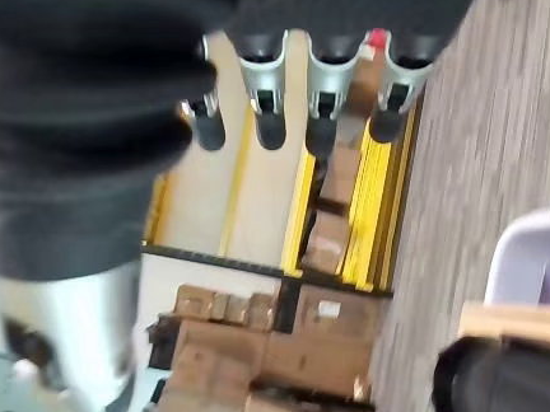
The distance from the camera to the surface at 219,314 is 6.5 feet.
The surface at 227,260 sits 6.7 feet from the camera.
The surface at 106,361 has a depth from the camera of 0.3 feet.
Of the surface at 293,346 and the surface at 126,195, the one sitting further away is the surface at 293,346.
The camera depth at the surface at 276,364 is 6.0 feet.
